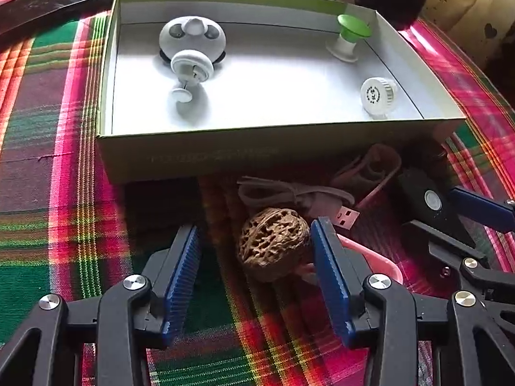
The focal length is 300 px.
Tearing strips off a print of this image starting at its bottom, which of the white cap located at [376, 92] or the walnut located at [275, 242] is torn away first?
The walnut.

Does the white cap located at [376, 92] fail to be farther from the camera than the walnut located at [275, 242]?
No.

Shove the white cap located at [376, 92] toward the walnut located at [275, 242]: does it go left or right in this picture?
Left.

Which side of centre would the white cap located at [376, 92] appear on in a copy of this photo wrongly mirrored left-to-right twice, left or right?
Right.

Dragging both straight at the camera, does the white cap located at [376, 92] reach it after the walnut located at [275, 242]?
Yes.

